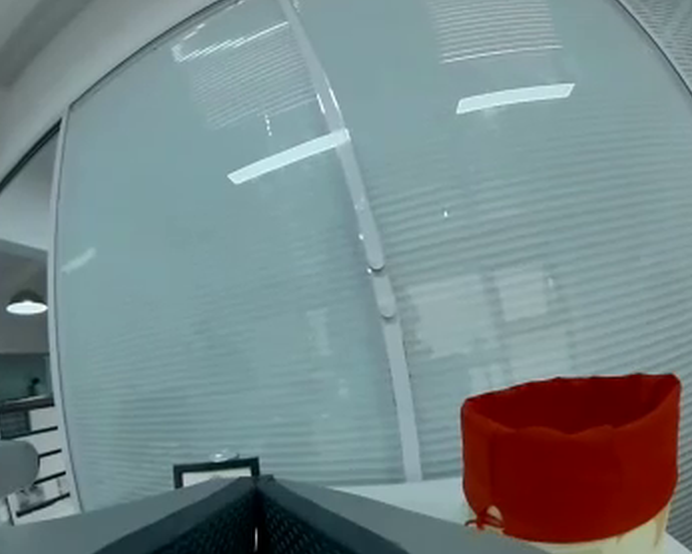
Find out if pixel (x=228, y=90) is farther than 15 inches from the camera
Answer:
Yes.
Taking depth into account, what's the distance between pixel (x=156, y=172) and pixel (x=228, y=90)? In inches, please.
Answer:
12.6 inches.
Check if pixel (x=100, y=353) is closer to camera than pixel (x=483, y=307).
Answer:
No.
